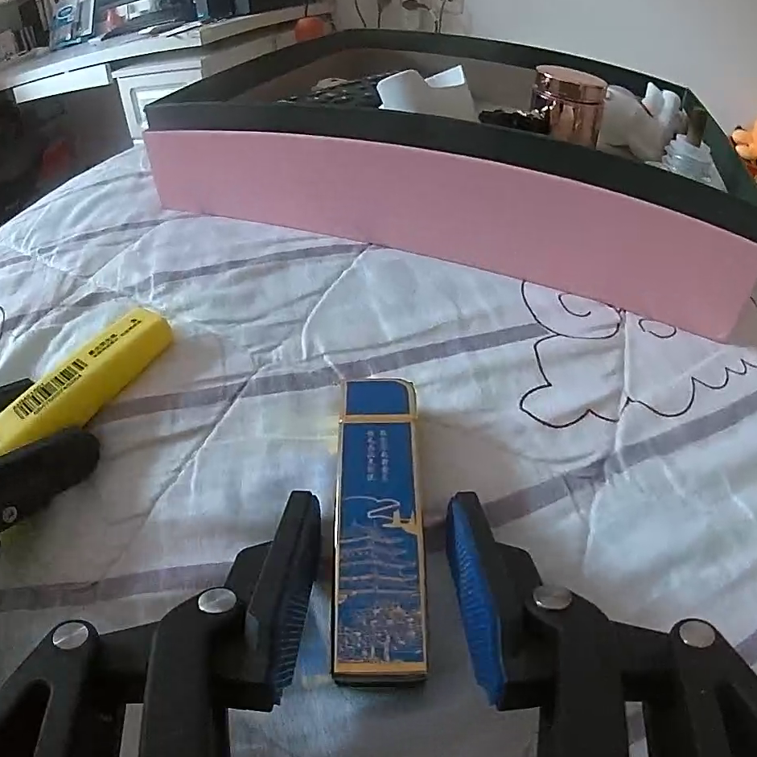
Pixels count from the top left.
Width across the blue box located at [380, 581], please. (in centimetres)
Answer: Something like 1.9 cm.
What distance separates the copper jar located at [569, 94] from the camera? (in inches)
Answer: Roughly 9.1 in.
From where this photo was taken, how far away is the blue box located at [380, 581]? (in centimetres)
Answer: The camera is 9.6 cm from the blue box located at [380, 581].
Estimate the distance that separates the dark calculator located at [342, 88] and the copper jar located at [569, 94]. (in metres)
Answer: ~0.131 m
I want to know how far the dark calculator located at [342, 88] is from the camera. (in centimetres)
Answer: 25.4 cm or so.
